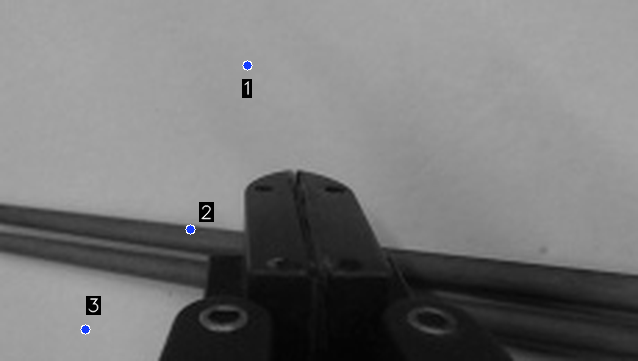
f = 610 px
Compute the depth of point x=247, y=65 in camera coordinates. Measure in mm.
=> 152
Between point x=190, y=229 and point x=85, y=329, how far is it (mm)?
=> 30
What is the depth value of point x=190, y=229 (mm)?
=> 127
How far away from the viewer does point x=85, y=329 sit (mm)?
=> 120
